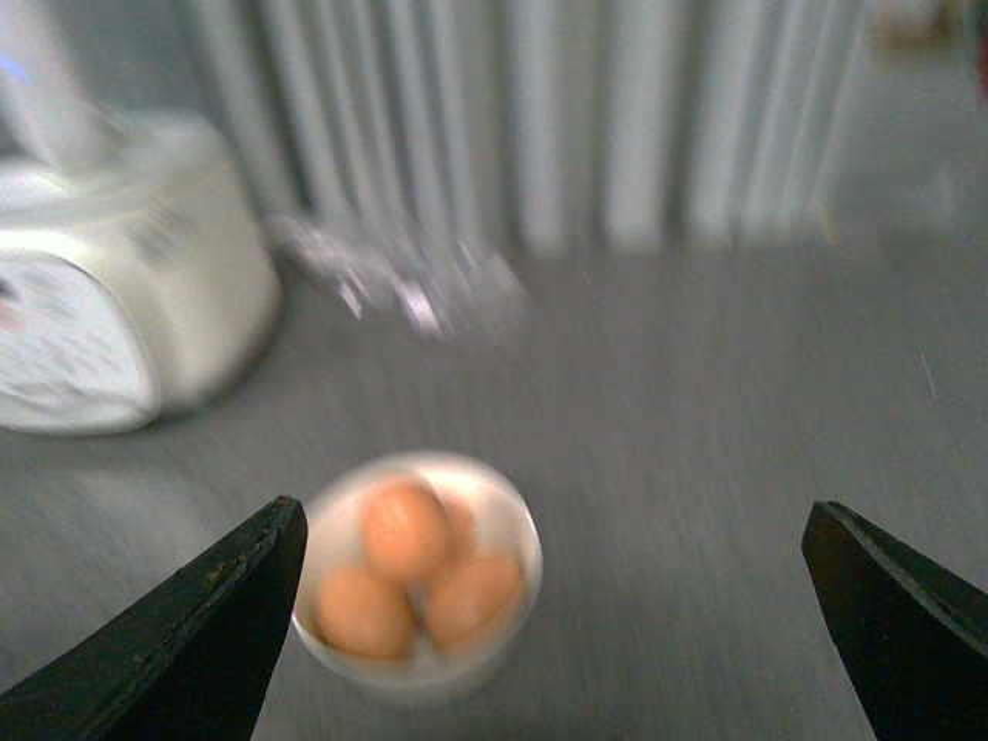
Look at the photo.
Is rightward gripper motion going to take it toward the white bowl near [434, 678]?

no

How must the egg near [365, 616] translate in the camera frame (left/right, up/down, forward/back) to arrive where the white bowl near [434, 678] is? I need it in mm. Roughly is fine. Positive means right and up and forward.

[+32, -19, -18]

